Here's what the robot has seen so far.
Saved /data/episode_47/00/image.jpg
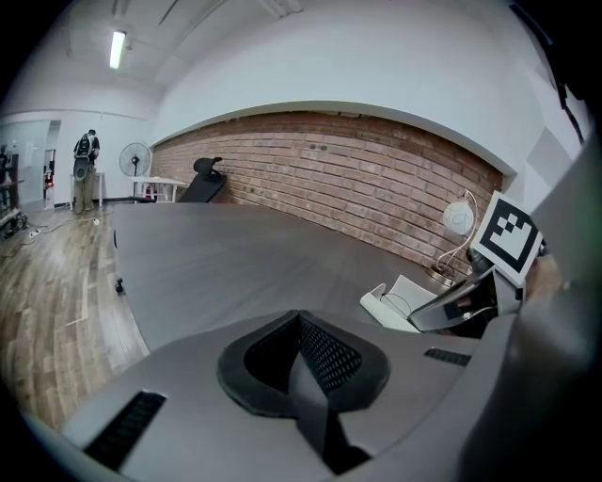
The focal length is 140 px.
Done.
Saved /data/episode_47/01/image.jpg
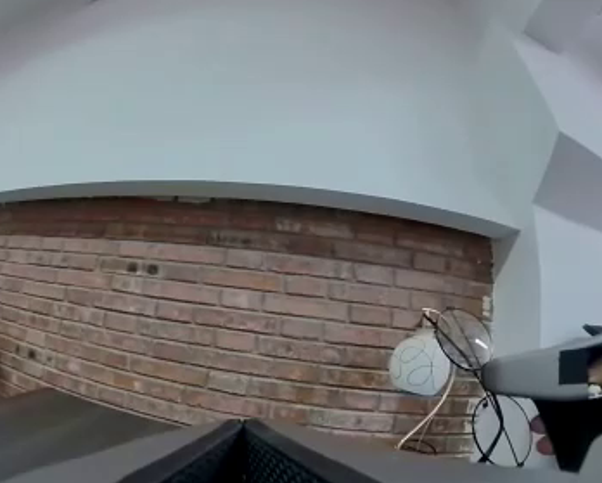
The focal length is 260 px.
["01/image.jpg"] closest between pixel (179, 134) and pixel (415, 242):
Pixel (179, 134)
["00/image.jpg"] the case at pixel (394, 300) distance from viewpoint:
0.230 m
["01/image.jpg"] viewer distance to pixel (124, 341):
0.617 m
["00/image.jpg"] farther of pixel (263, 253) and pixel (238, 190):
Pixel (238, 190)
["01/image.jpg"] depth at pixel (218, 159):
0.665 m
